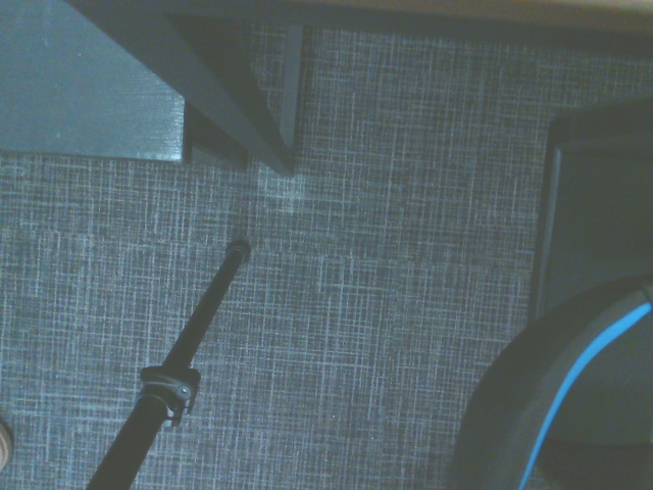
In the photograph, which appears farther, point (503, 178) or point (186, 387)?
point (503, 178)

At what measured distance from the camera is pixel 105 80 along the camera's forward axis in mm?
361

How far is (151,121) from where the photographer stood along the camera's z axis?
0.365m

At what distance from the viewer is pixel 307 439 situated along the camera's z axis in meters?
0.838

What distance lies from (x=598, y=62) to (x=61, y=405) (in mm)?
830

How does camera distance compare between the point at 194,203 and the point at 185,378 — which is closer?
the point at 185,378

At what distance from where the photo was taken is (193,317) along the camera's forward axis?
0.593 m

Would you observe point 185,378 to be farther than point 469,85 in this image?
No

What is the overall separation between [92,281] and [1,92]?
0.480 m

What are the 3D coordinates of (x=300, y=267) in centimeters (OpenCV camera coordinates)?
(-3.6, 3.8, 81.8)

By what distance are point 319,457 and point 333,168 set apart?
38.9cm

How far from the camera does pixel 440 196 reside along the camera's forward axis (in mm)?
816

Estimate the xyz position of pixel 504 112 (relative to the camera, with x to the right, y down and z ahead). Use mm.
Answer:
(230, -165, 810)

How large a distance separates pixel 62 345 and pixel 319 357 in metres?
0.336

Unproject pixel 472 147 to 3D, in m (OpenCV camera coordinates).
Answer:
(0.190, -0.121, 0.813)

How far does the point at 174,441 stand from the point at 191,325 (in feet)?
1.071

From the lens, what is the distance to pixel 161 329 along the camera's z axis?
81.8cm

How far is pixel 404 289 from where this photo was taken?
82.5 cm

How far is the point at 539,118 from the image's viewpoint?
811mm

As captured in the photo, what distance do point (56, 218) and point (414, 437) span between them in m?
0.552

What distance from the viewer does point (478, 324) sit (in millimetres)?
830
